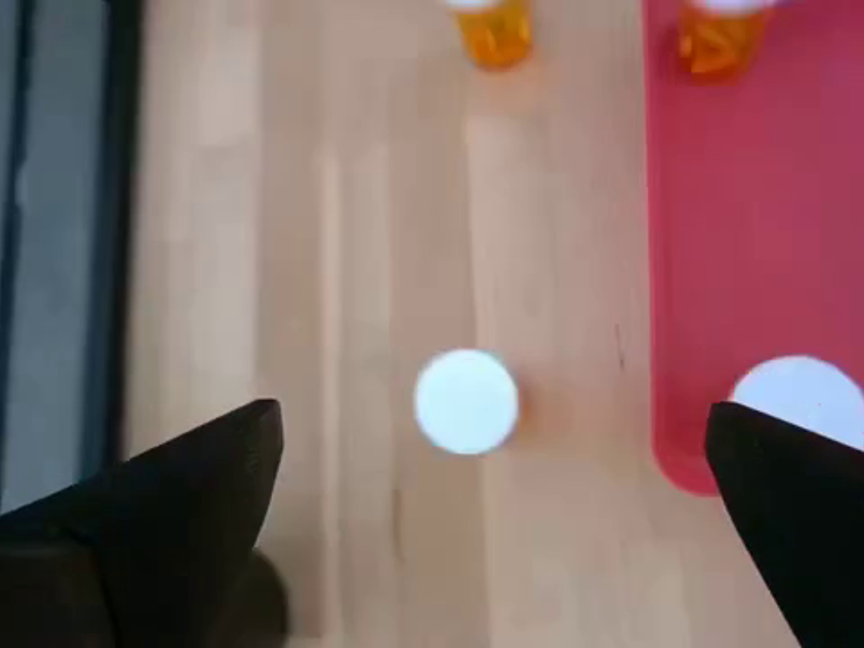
Cutting away the image from the top down, is the bottle at column 512, row 36 gone before the white cap at column 463, row 389? yes
Which of the bottle at column 512, row 36 or the white cap at column 463, row 389 sits with a smaller gap to the image's lower border? the white cap
